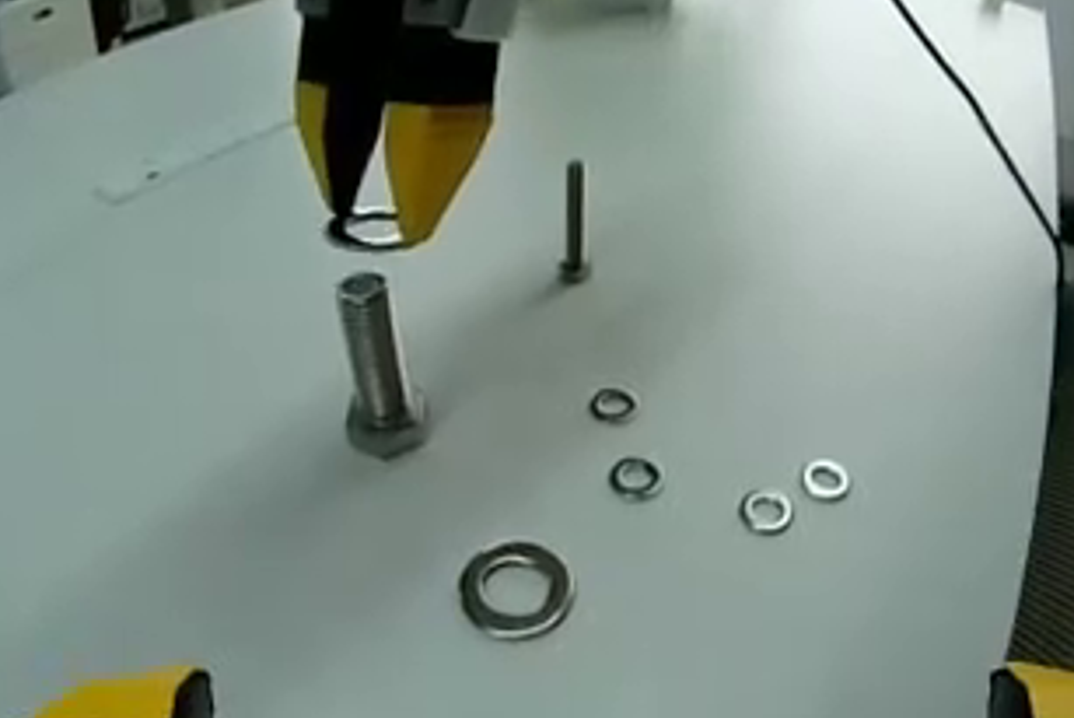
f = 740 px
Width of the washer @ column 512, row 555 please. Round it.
0.03 meters
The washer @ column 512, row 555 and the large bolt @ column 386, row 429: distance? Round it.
0.07 meters
